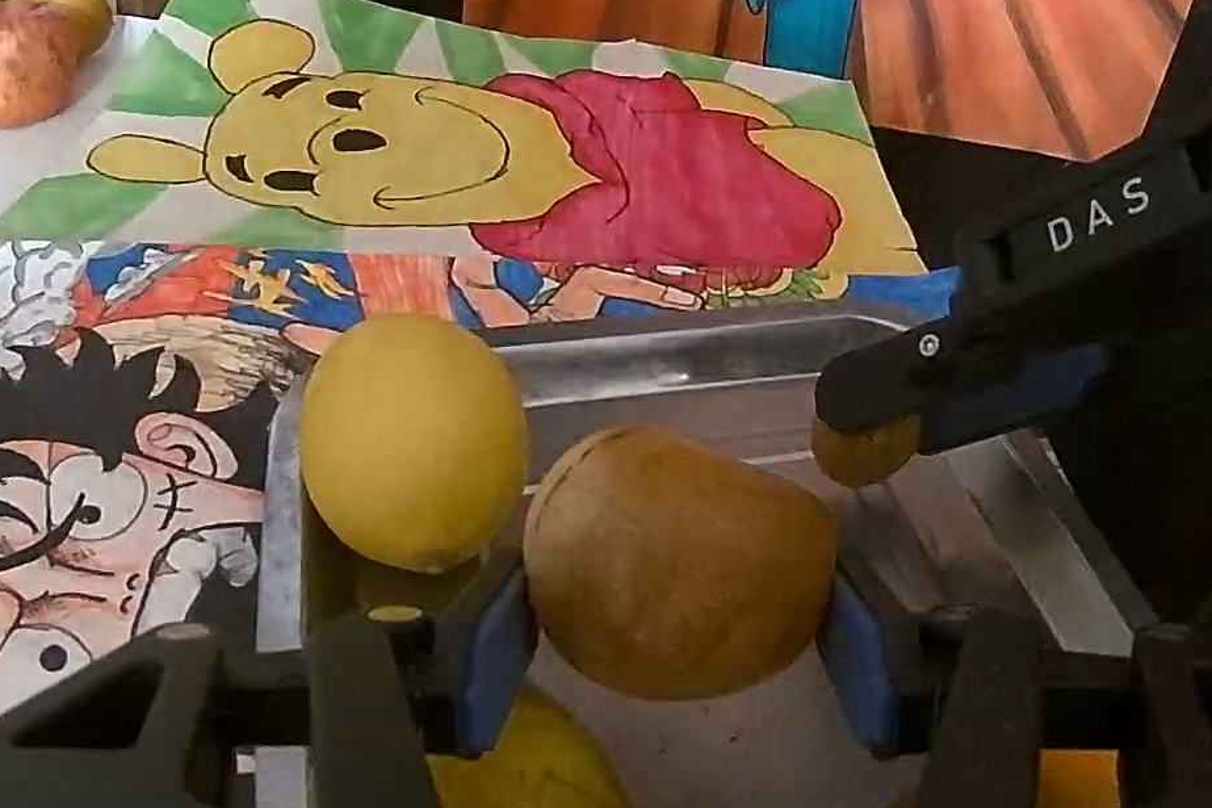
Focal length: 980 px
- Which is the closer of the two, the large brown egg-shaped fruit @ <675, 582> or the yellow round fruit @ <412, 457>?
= large brown egg-shaped fruit
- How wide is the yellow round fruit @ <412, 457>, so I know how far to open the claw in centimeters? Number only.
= 5
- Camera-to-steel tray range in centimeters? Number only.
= 28
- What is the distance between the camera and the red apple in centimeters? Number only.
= 34
